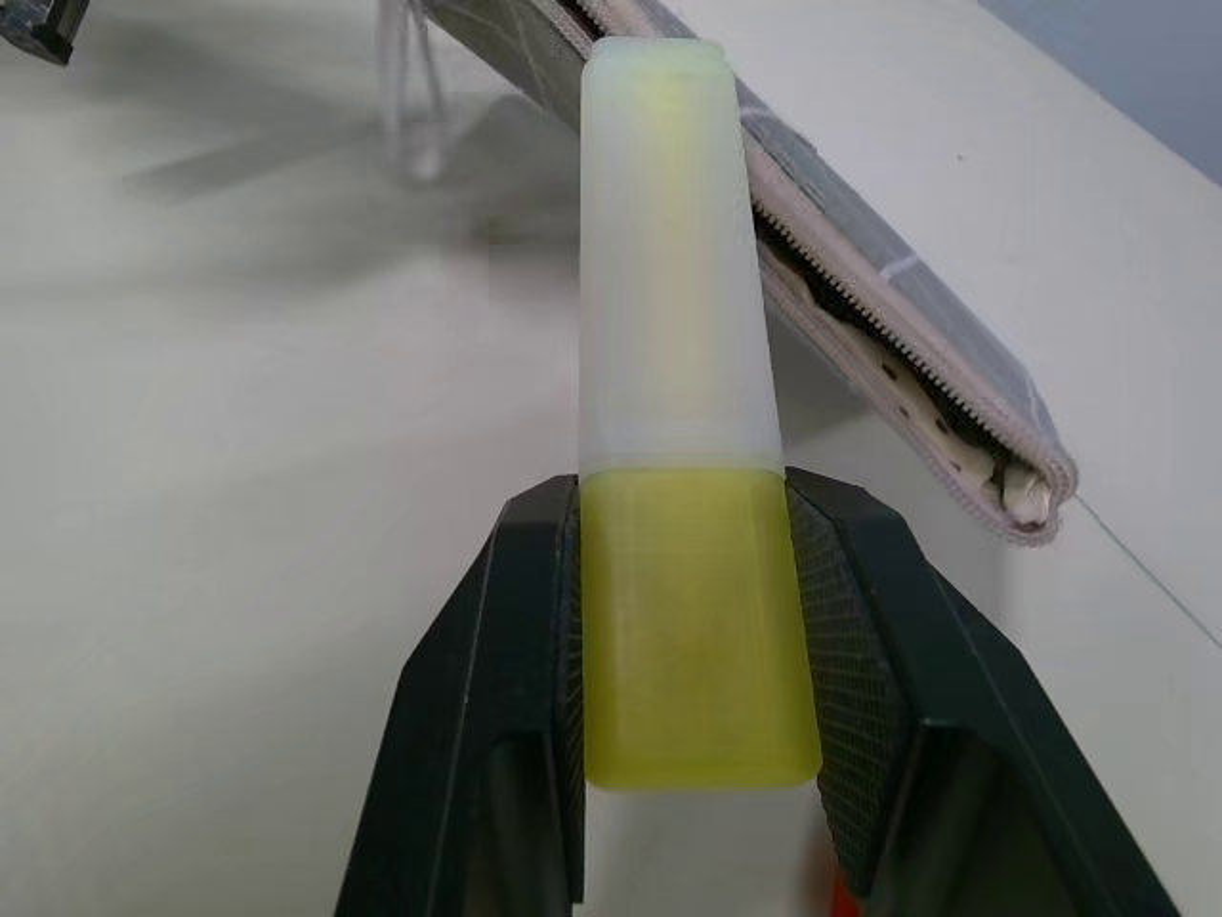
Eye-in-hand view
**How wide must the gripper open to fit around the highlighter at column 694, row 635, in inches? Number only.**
1.0

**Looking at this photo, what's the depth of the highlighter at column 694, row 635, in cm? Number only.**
8.0

